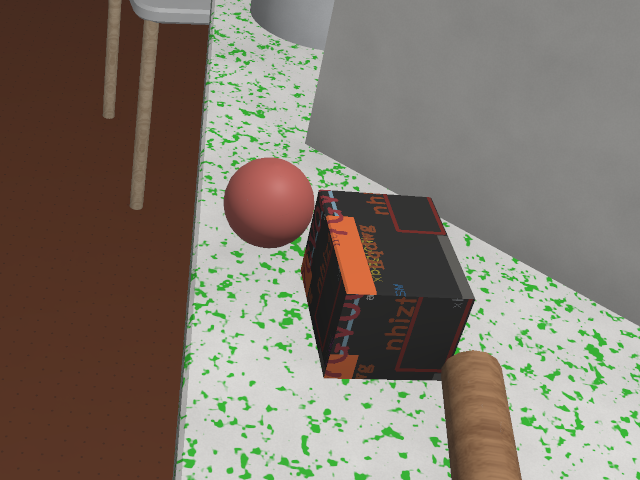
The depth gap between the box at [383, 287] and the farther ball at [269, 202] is 5.6 cm.
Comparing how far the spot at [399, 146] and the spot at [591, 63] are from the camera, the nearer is the spot at [591, 63].
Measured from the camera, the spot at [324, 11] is 60.6 cm away.
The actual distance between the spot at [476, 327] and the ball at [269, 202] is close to 11.1 cm.
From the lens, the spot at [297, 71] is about 59.0 cm away.
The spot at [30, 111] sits 215.7 cm from the camera.
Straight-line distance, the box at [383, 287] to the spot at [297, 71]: 27.8 cm.
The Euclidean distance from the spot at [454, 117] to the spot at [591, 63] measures 7.6 cm.
